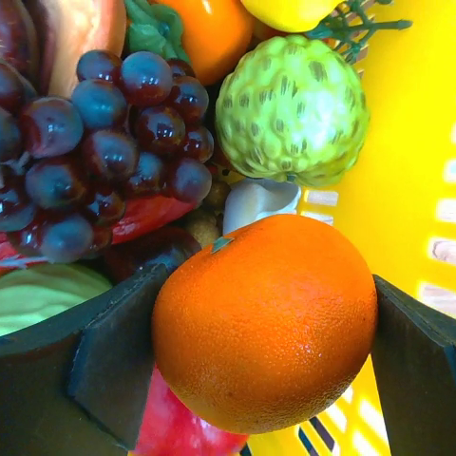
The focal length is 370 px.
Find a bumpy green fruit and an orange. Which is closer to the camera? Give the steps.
Bumpy green fruit: at (292, 121), depth ≈ 16.1 cm
Orange: at (266, 320), depth ≈ 9.8 cm
Depths: 9.8 < 16.1
Closer to the camera: orange
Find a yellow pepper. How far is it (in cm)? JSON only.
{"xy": [294, 16], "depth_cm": 15.9}
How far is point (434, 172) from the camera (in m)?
0.153
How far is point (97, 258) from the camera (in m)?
0.188
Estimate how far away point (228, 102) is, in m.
0.175
